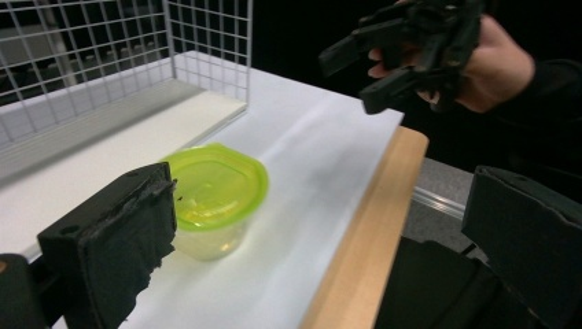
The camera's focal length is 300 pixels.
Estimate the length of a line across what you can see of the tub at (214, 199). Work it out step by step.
True size ≈ 11.0 cm
Edges: (213, 142), (226, 255)
Size in pixels = √((226 - 213)² + (255 - 142)²) = 114 px
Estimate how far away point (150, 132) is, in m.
0.389
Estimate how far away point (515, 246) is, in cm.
7.4
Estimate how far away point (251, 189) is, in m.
0.262
